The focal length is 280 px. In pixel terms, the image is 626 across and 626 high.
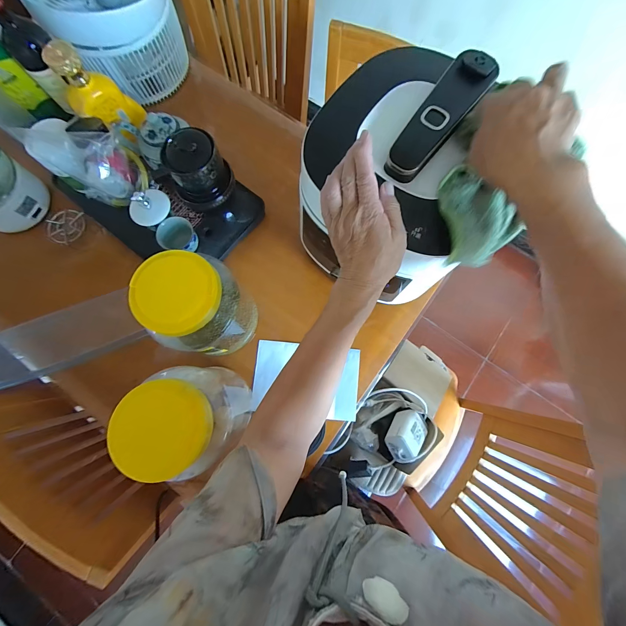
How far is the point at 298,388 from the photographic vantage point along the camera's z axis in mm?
326

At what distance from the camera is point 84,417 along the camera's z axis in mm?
637

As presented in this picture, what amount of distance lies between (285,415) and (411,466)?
0.552 metres

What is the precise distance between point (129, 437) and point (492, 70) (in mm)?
628

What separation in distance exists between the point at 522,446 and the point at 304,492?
1.816ft

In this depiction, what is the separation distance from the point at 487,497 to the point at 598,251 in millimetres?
692

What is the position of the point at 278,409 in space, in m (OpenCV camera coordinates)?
(-0.041, 0.114, 0.323)

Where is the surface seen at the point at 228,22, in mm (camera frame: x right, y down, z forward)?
(-249, -854, 812)

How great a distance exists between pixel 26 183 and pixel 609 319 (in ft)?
3.145

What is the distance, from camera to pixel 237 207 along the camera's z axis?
59.7 cm

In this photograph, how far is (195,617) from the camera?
0.545 ft

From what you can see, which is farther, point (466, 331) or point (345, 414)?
point (466, 331)

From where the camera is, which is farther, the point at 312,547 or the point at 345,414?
the point at 345,414

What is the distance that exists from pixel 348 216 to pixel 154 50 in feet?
2.229

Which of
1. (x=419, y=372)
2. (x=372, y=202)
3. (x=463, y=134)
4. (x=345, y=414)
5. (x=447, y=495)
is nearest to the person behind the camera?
(x=372, y=202)

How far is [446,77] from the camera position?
0.337 meters

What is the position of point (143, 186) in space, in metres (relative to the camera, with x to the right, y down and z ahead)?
(-0.362, -0.271, 0.588)

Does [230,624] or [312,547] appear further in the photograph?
[312,547]

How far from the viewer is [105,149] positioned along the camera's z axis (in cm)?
47.4

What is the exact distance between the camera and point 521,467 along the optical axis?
0.635m

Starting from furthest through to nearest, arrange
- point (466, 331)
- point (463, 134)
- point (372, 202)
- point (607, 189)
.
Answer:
point (607, 189), point (466, 331), point (463, 134), point (372, 202)

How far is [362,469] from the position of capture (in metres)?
0.748

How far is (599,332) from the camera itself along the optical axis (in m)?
0.211
